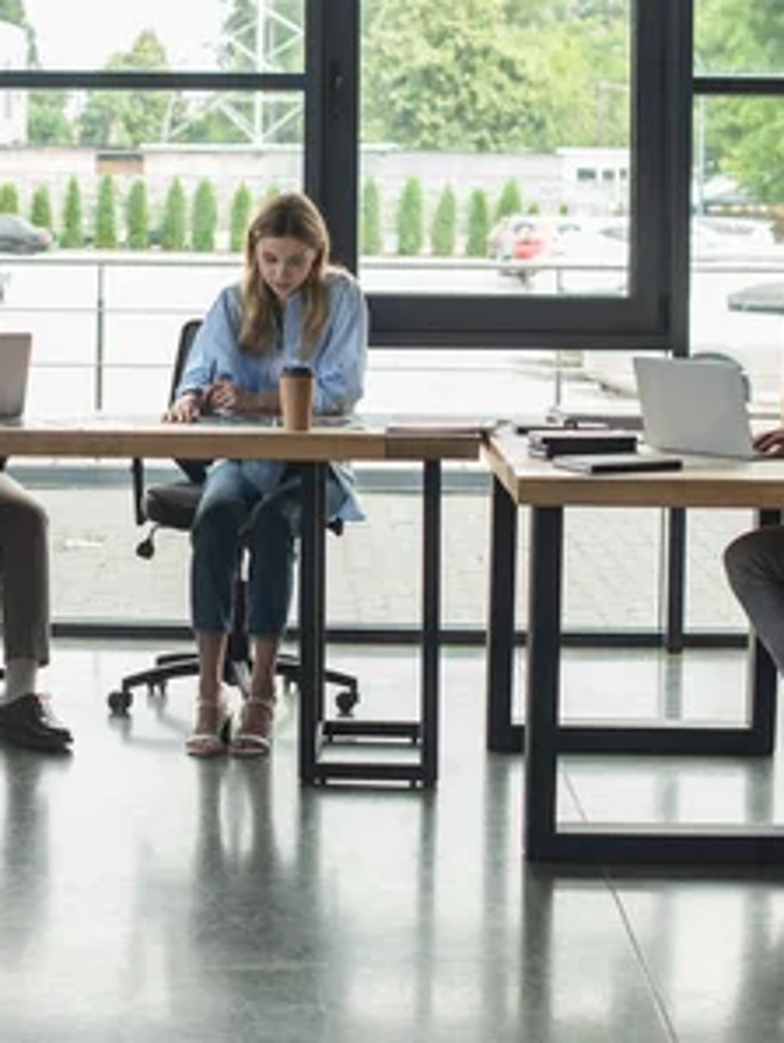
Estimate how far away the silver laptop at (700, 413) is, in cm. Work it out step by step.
Edges: (639, 407), (748, 407)
Actual span ≈ 20.8 cm
Span in pixels = 748 - 639 = 109 px
Focal length ≈ 2460 px
Depth = focal length * actual span / span in pixels = 2460 * 20.8 / 109 = 469.4 cm
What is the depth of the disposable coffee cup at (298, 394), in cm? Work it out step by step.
Edges: (296, 366), (296, 431)
Actual span ≈ 13.5 cm
Span in pixels = 431 - 366 = 65 px
Depth = focal length * actual span / span in pixels = 2460 * 13.5 / 65 = 510.9 cm
